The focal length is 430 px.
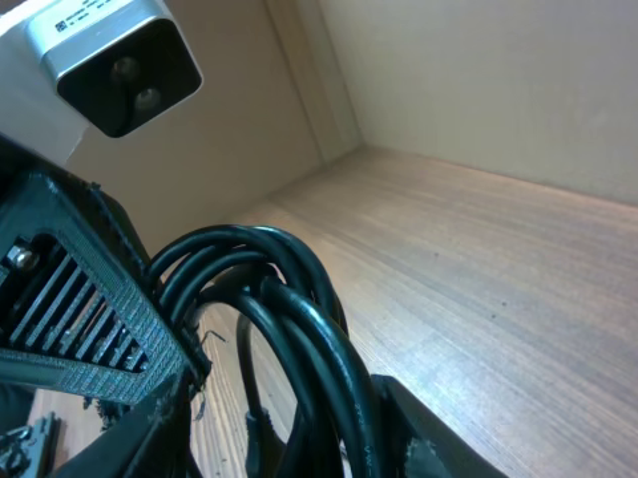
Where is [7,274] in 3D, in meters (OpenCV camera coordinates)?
(-0.088, 0.010, 0.114)

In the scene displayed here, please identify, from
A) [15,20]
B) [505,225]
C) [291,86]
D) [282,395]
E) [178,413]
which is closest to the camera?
[178,413]

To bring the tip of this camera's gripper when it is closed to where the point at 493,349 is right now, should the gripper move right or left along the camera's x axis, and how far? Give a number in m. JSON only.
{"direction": "right", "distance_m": 0.172}

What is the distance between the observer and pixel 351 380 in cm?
8.8

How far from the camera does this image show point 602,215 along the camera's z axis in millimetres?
523

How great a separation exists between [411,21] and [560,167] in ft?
1.034

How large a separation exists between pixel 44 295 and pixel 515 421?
1.167 ft

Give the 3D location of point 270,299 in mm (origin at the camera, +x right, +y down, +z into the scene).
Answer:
(-13, 15, 109)

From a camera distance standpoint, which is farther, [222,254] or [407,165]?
[407,165]

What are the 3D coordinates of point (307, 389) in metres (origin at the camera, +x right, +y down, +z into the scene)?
(-0.003, 0.033, 0.095)

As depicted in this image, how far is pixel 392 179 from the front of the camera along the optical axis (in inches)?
32.02

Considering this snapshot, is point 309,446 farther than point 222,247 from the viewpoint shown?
No

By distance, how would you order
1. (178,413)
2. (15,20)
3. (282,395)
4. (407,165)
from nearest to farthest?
(178,413), (15,20), (282,395), (407,165)

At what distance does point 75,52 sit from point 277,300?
3.78 inches

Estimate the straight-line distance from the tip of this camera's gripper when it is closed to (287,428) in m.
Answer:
0.359

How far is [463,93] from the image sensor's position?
66.6 cm

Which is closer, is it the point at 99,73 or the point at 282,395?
the point at 99,73

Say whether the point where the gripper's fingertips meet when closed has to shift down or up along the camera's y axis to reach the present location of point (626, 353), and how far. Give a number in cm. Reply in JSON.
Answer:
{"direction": "down", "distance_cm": 6.0}

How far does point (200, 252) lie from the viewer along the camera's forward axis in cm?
12.7

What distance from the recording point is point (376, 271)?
59.0 centimetres

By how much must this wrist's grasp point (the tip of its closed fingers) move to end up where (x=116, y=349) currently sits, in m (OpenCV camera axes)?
(-0.051, -0.002, 0.026)

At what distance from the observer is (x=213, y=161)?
0.920 metres

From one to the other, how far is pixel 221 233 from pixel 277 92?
86.0 centimetres

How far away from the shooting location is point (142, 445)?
6.2 cm

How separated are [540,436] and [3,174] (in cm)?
37.9

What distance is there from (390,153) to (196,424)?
2.196 ft

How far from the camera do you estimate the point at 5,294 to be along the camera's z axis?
116mm
